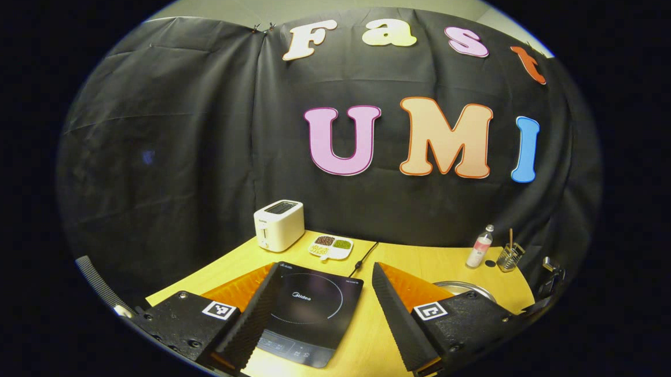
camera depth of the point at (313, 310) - 32.3 cm
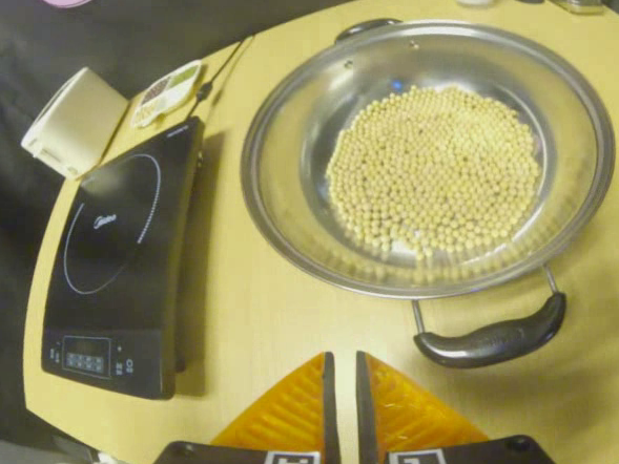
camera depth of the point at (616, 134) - 19.9 cm
